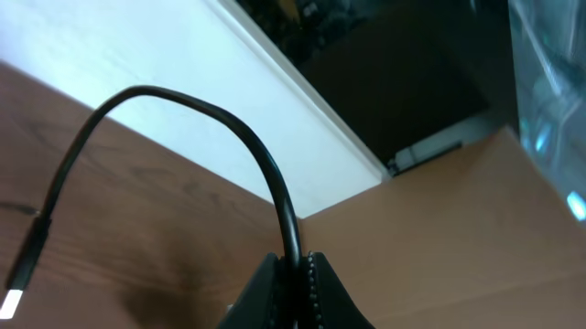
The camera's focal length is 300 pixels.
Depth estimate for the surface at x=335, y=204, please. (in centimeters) 112.4
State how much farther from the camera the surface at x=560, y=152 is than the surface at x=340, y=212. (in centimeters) 192.6
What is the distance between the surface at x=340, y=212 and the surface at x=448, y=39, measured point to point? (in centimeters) 77.1
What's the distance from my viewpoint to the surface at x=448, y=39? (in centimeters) 111.7
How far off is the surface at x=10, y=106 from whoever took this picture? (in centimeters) 50.6
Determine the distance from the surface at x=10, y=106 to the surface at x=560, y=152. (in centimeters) 408.6
